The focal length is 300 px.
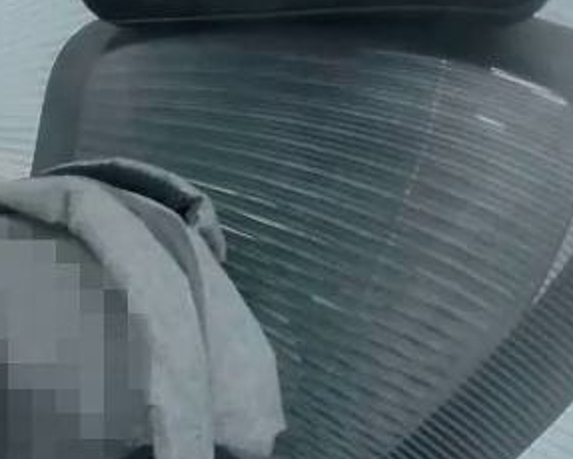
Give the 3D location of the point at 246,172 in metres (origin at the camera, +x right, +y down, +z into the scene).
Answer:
(-0.029, -0.044, 0.237)

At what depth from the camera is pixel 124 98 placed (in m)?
0.278

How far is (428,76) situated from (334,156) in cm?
8.0

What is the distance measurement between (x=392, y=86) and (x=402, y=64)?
1.7cm

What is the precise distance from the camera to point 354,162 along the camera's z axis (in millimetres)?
210

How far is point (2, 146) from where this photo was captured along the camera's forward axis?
1.520ft

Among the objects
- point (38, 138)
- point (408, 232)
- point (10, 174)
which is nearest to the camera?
point (408, 232)

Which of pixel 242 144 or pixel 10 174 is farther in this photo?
pixel 10 174

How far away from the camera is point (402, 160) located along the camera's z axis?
0.201 meters

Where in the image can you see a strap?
(180, 400)

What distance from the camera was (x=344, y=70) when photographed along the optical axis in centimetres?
21.3

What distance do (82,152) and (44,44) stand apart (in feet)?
1.037

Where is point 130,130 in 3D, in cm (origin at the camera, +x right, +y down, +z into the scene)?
(-14.6, -10.6, 27.6)

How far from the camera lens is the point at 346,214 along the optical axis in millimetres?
211

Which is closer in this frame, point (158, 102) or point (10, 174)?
point (158, 102)

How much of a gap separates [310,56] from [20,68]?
56.8 centimetres

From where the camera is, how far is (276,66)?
0.743 feet

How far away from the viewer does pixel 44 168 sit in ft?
0.922
